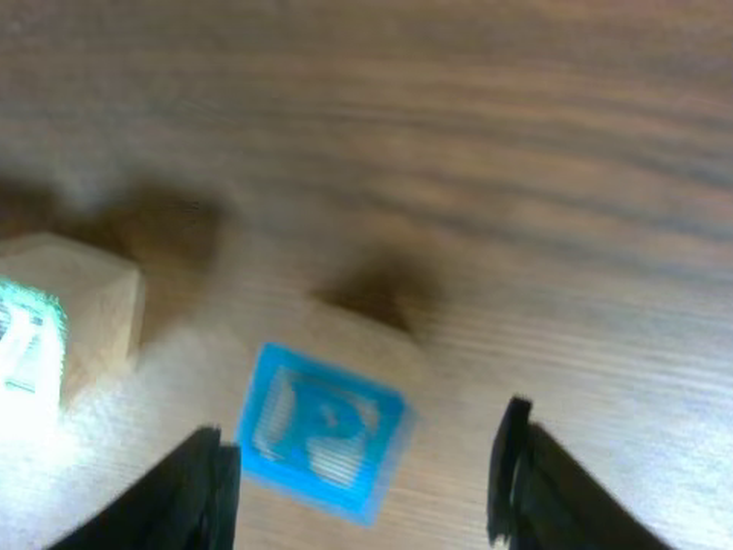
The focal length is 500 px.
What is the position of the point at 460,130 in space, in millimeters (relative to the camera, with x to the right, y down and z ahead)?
(20, -32, 110)

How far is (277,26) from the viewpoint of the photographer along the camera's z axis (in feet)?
0.36

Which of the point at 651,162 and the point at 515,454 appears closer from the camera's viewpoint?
the point at 515,454

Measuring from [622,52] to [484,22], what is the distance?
2.8 cm

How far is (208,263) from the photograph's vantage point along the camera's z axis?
124 millimetres

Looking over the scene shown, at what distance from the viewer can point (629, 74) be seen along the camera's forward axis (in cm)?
10.4

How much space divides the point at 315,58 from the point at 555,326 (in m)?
0.08

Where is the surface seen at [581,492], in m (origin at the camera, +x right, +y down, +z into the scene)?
(0.028, 0.028, 0.066)

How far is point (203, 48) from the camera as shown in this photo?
0.366 feet

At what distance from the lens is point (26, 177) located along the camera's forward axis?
0.407ft

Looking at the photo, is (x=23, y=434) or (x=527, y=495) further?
(x=23, y=434)

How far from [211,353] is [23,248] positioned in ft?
0.19

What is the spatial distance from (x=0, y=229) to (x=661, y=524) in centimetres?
19.0

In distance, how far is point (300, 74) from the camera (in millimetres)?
111

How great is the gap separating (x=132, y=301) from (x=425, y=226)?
0.08 m

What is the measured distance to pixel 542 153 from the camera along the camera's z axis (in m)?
0.11

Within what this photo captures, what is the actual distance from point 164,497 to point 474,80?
0.317 ft

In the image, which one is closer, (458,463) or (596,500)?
(596,500)

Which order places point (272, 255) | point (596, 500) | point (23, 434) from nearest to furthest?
point (596, 500), point (272, 255), point (23, 434)

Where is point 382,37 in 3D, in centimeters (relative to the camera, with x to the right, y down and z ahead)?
(0.3, -5.1, 10.7)

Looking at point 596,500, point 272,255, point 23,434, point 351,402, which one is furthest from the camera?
point 23,434

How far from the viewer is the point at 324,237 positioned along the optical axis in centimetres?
11.9

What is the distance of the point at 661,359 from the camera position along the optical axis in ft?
0.39
